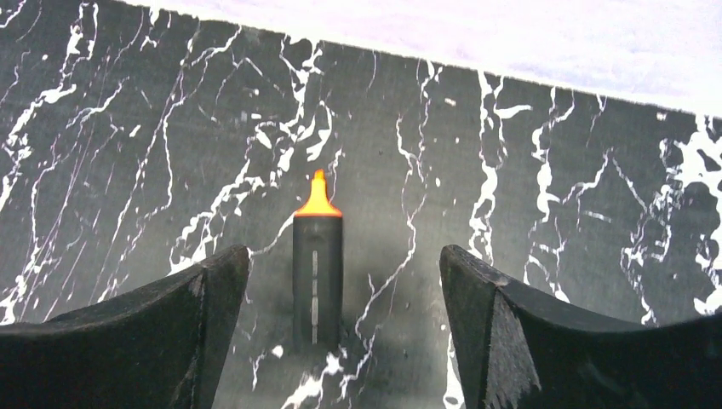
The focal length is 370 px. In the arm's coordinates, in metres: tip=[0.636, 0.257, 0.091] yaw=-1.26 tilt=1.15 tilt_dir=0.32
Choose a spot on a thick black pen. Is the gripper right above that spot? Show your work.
Thick black pen: pixel (317, 217)
Spot straight below the gripper: (351, 270)
Error right in the image ~ -0.018 m
Error up in the image ~ 0.028 m
Image right, in the arm's axes = (cos(yaw), sin(yaw)) = (cos(-1.26), sin(-1.26)) = (0.306, -0.952)
Image up, in the arm's axes = (-sin(yaw), cos(yaw)) = (0.952, 0.306)
Move = error right * image right + error up * image up = -0.018 * (0.306, -0.952) + 0.028 * (0.952, 0.306) = (0.021, 0.026) m
Goal = tip + move = (0.636, 0.257) + (0.021, 0.026) = (0.657, 0.283) m
Length of the move = sqrt(0.021**2 + 0.026**2) = 0.033 m
Lined up (within 0.02 m)? 0.033 >= 0.02, so no
